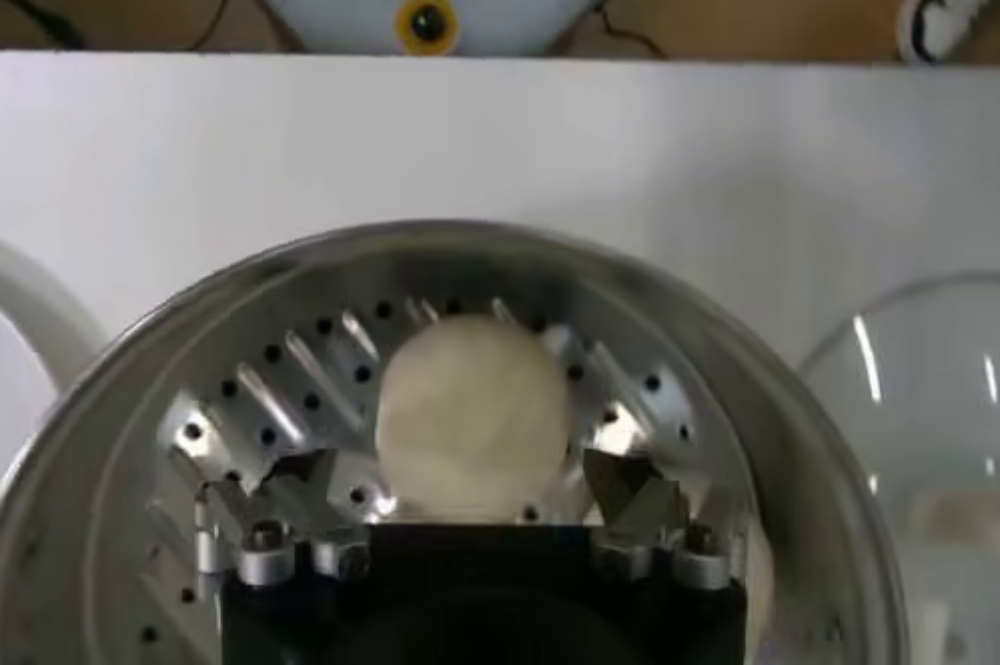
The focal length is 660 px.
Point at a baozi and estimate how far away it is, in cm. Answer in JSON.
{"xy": [477, 407], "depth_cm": 22.4}
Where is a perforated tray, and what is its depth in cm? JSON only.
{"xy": [243, 407], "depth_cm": 26.1}
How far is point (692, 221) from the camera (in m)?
0.415
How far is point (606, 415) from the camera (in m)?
0.271
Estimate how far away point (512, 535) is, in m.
0.159
